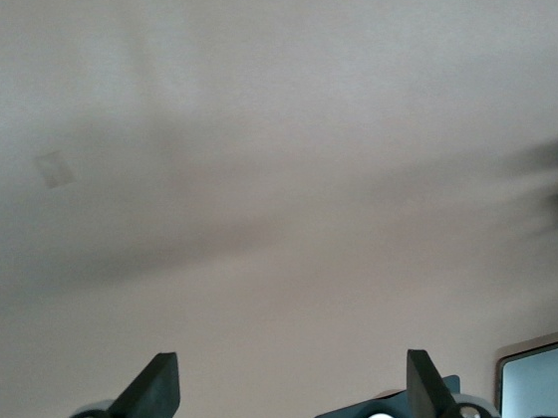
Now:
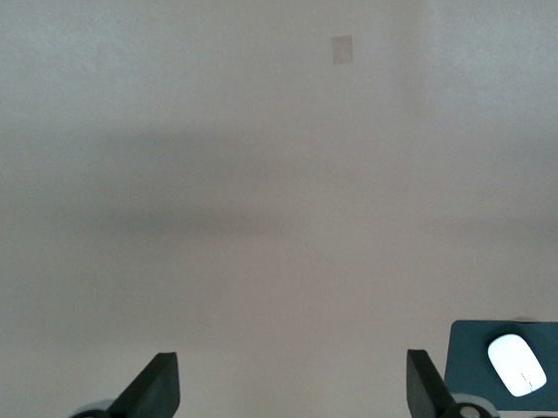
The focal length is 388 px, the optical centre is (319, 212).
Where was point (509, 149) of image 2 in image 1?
[310, 232]
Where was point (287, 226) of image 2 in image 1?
[69, 383]
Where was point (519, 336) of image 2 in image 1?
[385, 413]
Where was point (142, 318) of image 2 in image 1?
out of view
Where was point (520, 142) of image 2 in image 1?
[320, 221]
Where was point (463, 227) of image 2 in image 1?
[286, 324]
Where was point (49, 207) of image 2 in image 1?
out of view
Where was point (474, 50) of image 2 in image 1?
[228, 134]
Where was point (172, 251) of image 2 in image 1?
out of view
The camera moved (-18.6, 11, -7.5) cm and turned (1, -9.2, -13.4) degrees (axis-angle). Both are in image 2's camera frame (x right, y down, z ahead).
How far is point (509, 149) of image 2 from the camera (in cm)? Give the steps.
Same point in image 1: (310, 232)
Lens distortion: small
Without the rotation = (310, 232) rotated by (-1, 9.2, 13.4) degrees = (367, 244)
Shift in x = 367 - 509 = -142 px
Pixels from centre = 367 - 319 = 48 px
Depth = (focal length * move right - pixels from centre * move ahead) / shift = (388 * (-18.6) - 48 * (-7.5)) / (-142) = (-7216.8 - (-360)) / (-142) = -6856.8 / (-142) = 48.3 cm
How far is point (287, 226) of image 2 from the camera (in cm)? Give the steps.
Same point in image 1: (69, 383)
Lens distortion: small
Without the rotation = (69, 383) rotated by (-1, 9.2, 13.4) degrees = (118, 325)
Shift in x = 118 - 287 = -169 px
Pixels from centre = 118 - 319 = -201 px
Depth = (focal length * move right - pixels from centre * move ahead) / shift = (388 * (-18.6) - (-201) * (-7.5)) / (-169) = (-7216.8 - 1507.5) / (-169) = -8724.3 / (-169) = 51.6 cm
